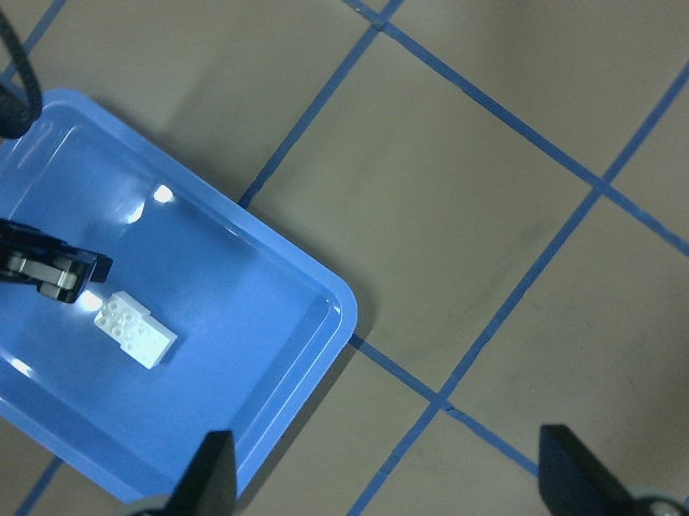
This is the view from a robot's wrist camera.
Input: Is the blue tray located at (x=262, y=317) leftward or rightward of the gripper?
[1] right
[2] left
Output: 2
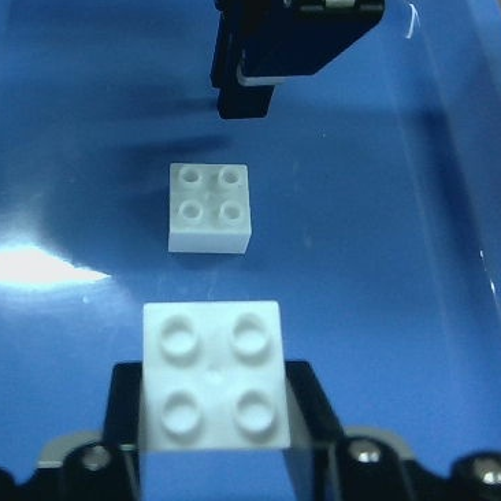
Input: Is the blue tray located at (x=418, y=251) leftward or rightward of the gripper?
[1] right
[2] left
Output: 1
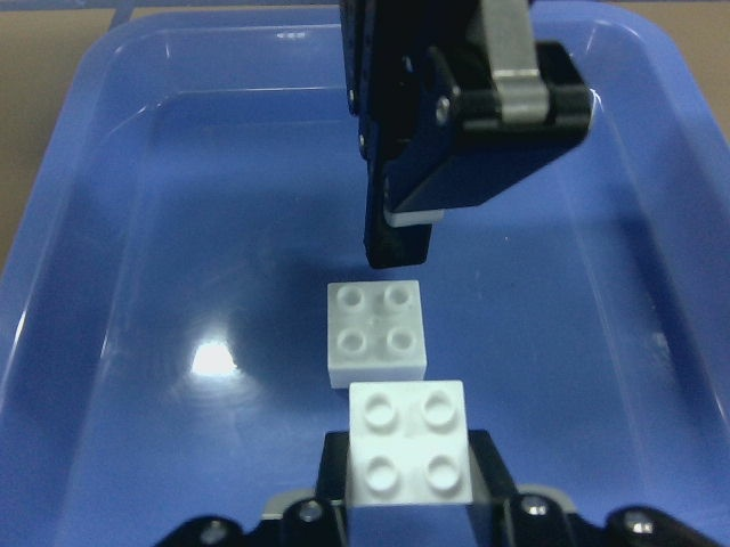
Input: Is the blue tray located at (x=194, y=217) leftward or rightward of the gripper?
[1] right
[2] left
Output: 2
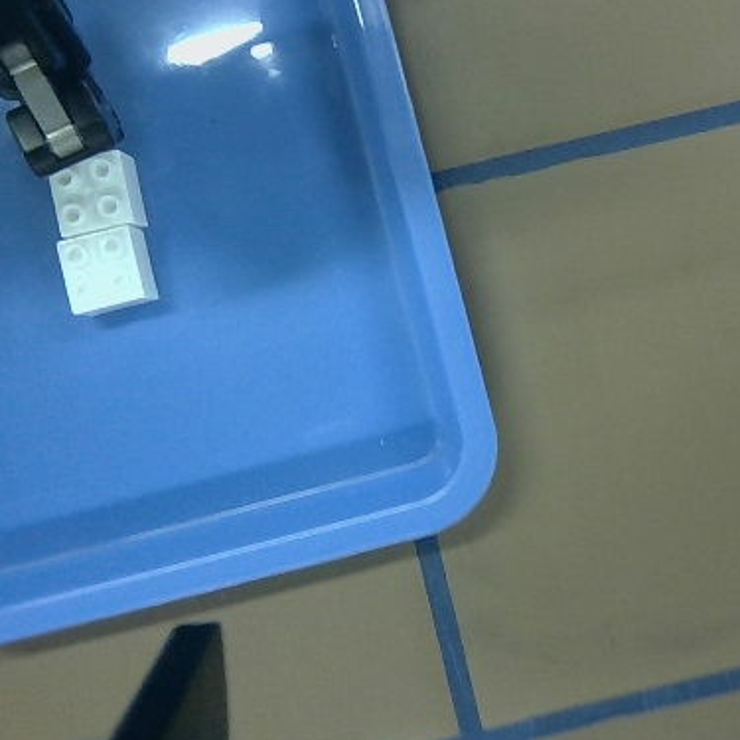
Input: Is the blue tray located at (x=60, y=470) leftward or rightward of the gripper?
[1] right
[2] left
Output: 2
